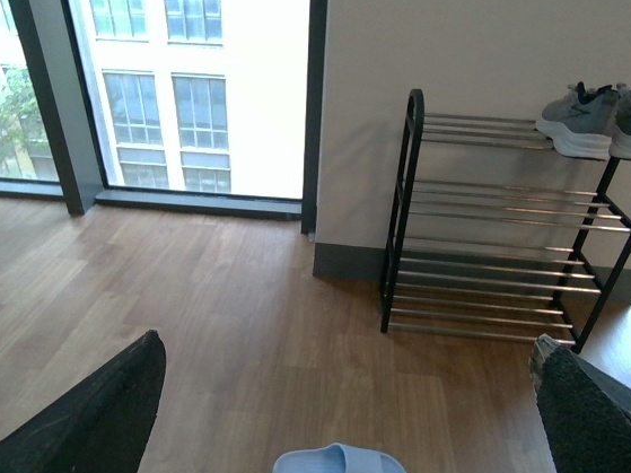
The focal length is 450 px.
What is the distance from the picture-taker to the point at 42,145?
5.689 ft

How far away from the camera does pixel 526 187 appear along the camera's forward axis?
1.07 meters

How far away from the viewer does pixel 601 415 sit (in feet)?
0.25

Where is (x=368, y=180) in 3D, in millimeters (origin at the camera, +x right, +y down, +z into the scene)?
(127, -135, 1097)

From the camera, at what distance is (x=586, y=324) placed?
3.269 ft

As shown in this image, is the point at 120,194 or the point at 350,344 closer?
the point at 350,344

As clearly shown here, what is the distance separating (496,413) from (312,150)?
84.5 cm

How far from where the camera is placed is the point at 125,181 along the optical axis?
5.822 ft

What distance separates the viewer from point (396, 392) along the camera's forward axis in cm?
88.3

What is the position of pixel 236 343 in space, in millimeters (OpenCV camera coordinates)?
(-175, 237, 985)

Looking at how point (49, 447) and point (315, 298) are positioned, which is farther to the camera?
point (315, 298)

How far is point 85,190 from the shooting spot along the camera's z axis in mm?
1561

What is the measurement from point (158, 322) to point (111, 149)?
0.95m

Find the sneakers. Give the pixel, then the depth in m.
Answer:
(606, 122), 0.751 m

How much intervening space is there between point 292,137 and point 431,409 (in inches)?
42.81

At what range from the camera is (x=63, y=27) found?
4.591 ft

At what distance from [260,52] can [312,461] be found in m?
1.26

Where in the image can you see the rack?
(504, 220)

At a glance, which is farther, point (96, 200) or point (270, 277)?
point (96, 200)
